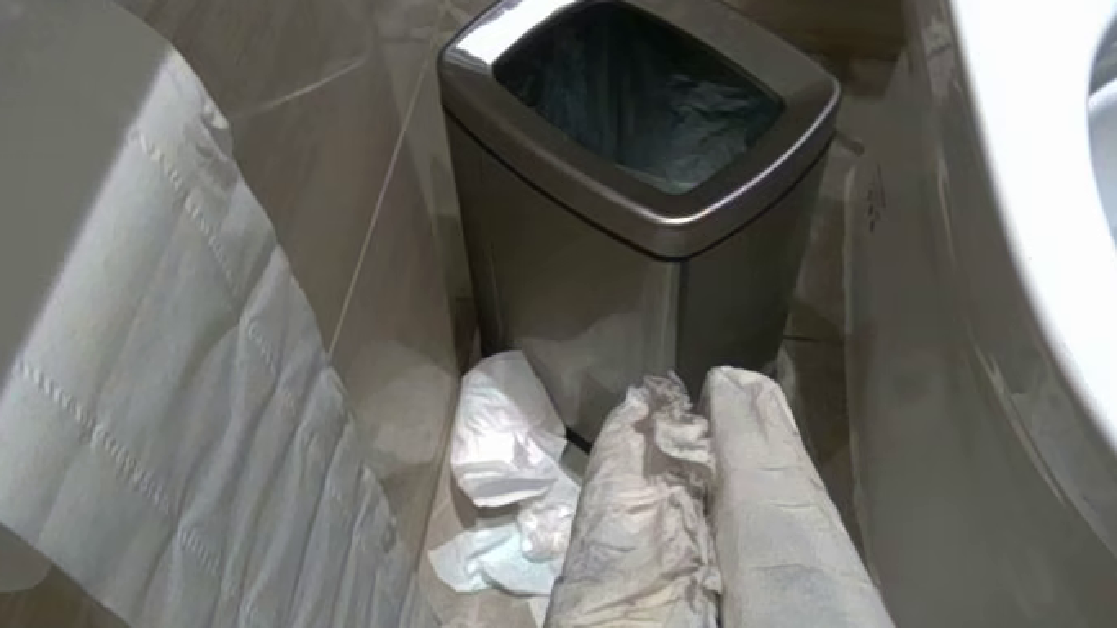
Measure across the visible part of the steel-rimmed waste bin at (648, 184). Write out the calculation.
Real span ~ 24.6 cm
Opposite edges: (464, 216), (825, 154)
Apparent span = sqrt((825 - 464)**2 + (216 - 154)**2) = 366 px
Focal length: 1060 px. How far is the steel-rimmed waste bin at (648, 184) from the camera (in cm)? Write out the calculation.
Depth = focal length * real span / apparent span = 1060 * 24.6 / 366 = 71.2 cm
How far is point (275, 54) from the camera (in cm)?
48.7
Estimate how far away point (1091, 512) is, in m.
0.412
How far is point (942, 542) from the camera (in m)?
0.727
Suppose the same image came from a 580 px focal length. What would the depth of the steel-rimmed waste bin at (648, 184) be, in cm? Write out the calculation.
Depth = focal length * real span / apparent span = 580 * 24.6 / 366 = 39.0 cm
